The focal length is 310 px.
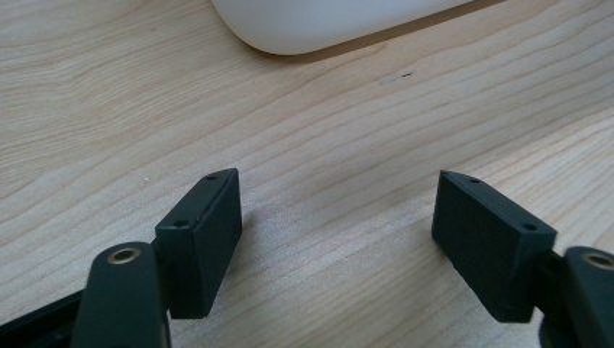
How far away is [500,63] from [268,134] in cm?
11.4

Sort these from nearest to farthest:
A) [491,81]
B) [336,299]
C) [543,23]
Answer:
[336,299] < [491,81] < [543,23]

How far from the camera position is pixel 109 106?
0.431ft

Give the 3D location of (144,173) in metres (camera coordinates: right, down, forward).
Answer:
(-0.060, 0.000, 0.116)

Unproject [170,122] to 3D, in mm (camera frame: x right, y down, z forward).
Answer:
(-55, -21, 128)

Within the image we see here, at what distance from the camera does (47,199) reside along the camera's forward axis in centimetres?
11.0

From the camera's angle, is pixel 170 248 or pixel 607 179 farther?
pixel 607 179

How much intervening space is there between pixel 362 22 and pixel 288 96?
4.4 centimetres

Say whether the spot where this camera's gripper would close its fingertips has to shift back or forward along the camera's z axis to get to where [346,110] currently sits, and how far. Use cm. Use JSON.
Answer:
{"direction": "forward", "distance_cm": 1.9}

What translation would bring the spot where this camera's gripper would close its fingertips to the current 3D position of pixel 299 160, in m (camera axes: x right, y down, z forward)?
(-0.013, -0.012, 0.006)

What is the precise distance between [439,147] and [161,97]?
117 mm

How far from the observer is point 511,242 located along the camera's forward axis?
0.207 feet

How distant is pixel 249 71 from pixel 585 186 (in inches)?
5.52

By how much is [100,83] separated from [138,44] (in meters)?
0.03

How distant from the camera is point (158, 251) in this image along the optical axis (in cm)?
6.3

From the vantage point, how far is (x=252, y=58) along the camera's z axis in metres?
0.15

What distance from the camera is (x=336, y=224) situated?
106 millimetres

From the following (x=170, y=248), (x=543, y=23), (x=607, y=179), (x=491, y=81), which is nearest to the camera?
(x=170, y=248)

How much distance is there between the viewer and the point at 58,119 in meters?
0.13

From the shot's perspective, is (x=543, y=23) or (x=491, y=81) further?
(x=543, y=23)

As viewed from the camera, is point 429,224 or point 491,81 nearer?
point 429,224

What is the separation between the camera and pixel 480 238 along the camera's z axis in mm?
72

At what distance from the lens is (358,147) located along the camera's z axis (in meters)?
0.12

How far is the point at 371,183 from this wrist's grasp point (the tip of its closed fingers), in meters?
0.01

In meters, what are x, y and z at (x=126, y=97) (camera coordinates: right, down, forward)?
(-0.077, -0.033, 0.134)

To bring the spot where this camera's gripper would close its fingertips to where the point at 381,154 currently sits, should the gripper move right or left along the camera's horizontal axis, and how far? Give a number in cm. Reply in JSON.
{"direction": "right", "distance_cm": 1.8}

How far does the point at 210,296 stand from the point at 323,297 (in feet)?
0.13
